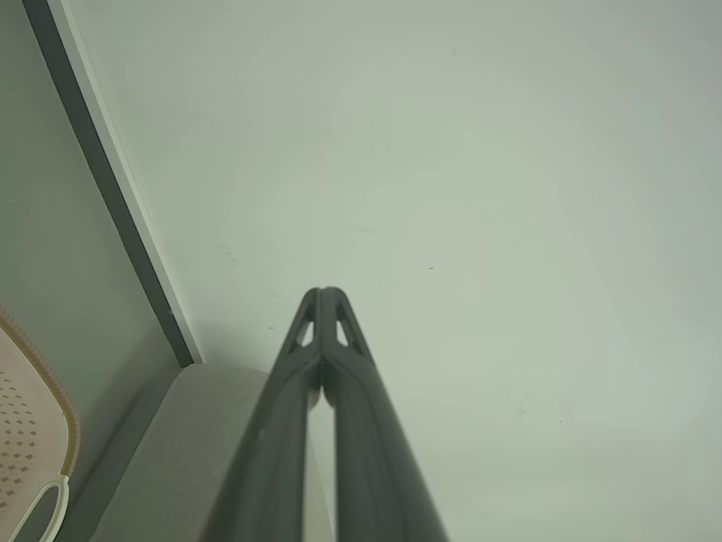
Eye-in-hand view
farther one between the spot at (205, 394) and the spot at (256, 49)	the spot at (205, 394)
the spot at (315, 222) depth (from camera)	65.2 cm
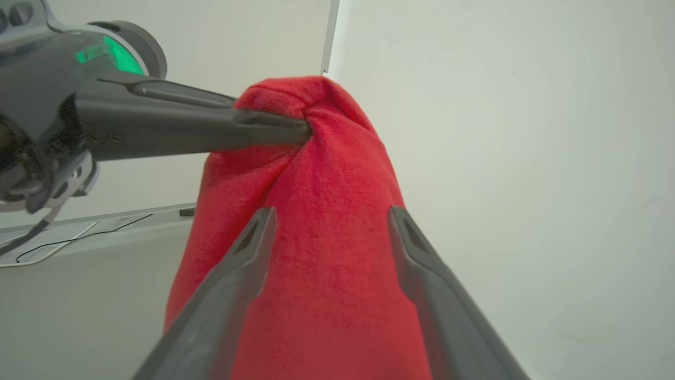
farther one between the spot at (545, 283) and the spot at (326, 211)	the spot at (545, 283)
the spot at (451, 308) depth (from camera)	6.6 cm
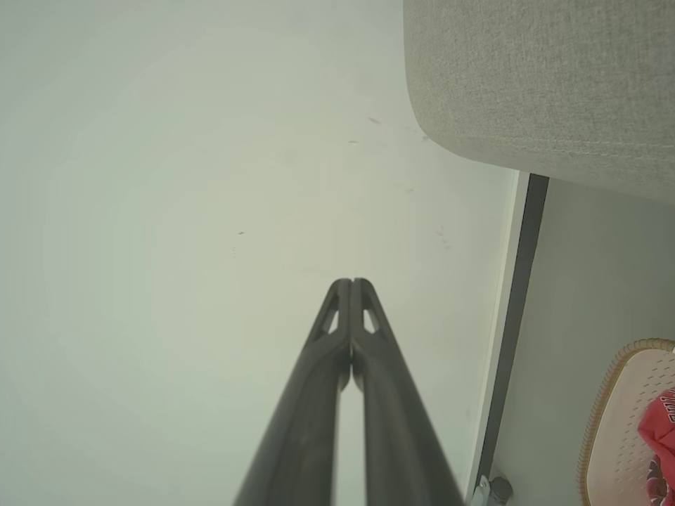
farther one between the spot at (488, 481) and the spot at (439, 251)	the spot at (488, 481)
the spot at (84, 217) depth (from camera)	61.5 cm
